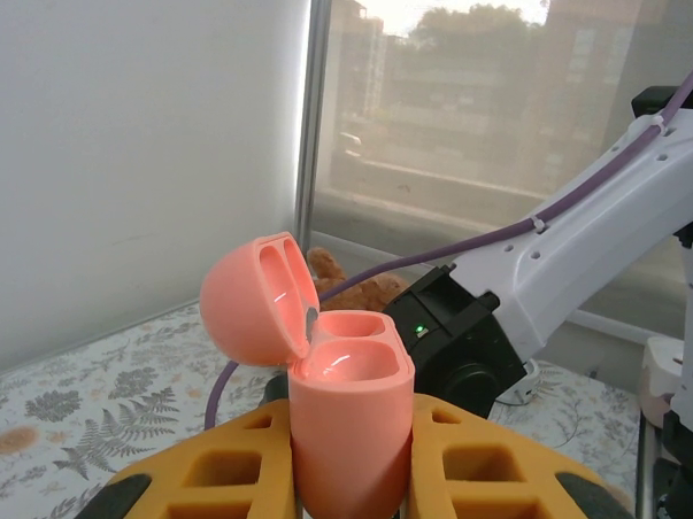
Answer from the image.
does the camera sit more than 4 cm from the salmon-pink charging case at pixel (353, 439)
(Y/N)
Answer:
Y
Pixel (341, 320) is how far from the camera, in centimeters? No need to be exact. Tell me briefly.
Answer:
Along the camera's viewing axis, pixel (341, 320) is 9 cm out.
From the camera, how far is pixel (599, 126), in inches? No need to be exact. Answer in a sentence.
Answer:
Relative to the camera, pixel (599, 126) sits at a depth of 30 in.
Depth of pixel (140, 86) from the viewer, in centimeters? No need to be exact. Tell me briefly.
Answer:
The z-distance from the camera to pixel (140, 86) is 69 cm.
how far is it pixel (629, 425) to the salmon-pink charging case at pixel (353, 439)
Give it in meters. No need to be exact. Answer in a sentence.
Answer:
In the real scene, pixel (629, 425) and the salmon-pink charging case at pixel (353, 439) are separated by 0.71 m, point to point.
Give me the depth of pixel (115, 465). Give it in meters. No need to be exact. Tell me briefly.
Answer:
Pixel (115, 465) is at a depth of 0.47 m.
